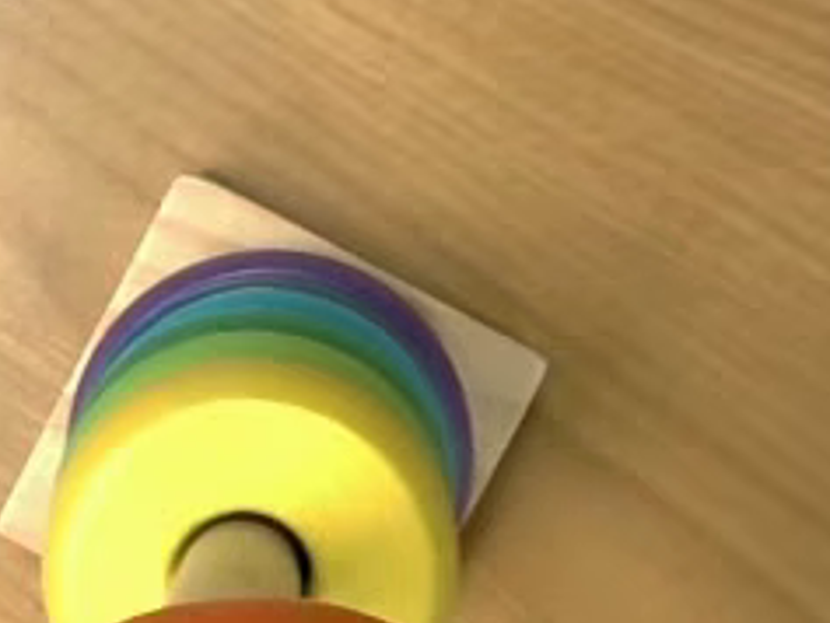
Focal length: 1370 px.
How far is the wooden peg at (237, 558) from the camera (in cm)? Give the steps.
Real span ≈ 1.4 cm
Opposite edges: (178, 562), (300, 554)
Apparent span = √((300 - 178)² + (562 - 554)²) = 122 px
Depth = focal length · real span / apparent span = 1370 · 1.4 / 122 = 15.7 cm
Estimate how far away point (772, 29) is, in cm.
28.5
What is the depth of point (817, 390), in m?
0.290
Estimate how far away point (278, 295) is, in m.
0.221
